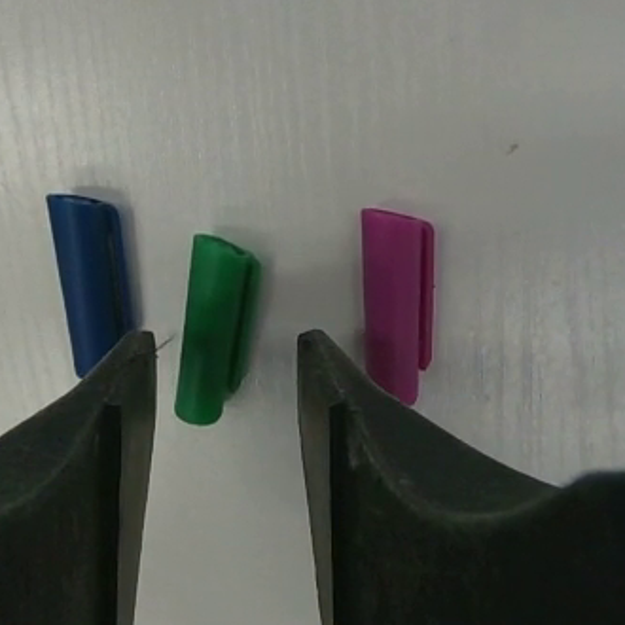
If this photo were mirrored left-to-right, would the green cap @ (x=224, y=275) appear on the right or left of the blue cap @ (x=86, y=224)?
1: left
2: right
Answer: 1
If the green cap @ (x=224, y=275) is going to bump into the magenta cap @ (x=396, y=239) by moving sideways, it has to move which way in the picture, right or left?
1: right
2: left
Answer: 1
After rotating the image a quarter turn to the right, would the magenta cap @ (x=396, y=239) sit below or above the blue cap @ (x=86, y=224)?
1: above
2: below
Answer: 2
